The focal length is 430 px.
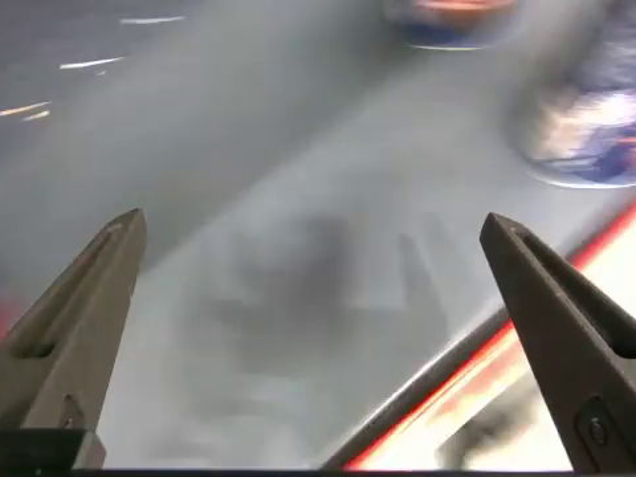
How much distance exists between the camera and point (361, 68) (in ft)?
0.94

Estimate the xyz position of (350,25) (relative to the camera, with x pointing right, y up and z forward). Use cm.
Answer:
(2.1, 14.5, 30.0)

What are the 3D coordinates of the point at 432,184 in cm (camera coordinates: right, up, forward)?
(6.3, 2.9, 24.6)

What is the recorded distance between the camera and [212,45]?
31.1cm

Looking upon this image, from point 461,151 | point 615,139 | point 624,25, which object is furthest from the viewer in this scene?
point 461,151

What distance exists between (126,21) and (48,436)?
1.002 ft

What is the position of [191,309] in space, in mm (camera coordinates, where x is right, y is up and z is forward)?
(-70, -40, 235)

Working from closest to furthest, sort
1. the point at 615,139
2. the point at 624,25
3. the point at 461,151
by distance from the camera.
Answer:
1. the point at 624,25
2. the point at 615,139
3. the point at 461,151

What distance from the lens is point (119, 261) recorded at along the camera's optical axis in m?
0.10

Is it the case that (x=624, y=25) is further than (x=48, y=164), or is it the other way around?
(x=48, y=164)

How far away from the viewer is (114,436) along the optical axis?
21.4 cm

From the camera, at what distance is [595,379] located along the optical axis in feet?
0.28

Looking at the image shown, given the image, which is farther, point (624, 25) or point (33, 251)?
point (33, 251)

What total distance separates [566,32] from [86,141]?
0.32 metres

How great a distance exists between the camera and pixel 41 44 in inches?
10.42

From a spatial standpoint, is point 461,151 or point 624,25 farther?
point 461,151

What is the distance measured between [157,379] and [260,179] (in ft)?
0.42

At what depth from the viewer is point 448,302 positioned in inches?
8.64

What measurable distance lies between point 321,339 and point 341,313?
0.02 metres

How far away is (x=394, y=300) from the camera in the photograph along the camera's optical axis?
0.22m

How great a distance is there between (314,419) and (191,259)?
0.11 meters

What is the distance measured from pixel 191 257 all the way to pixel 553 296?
0.20m

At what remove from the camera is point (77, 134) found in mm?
296
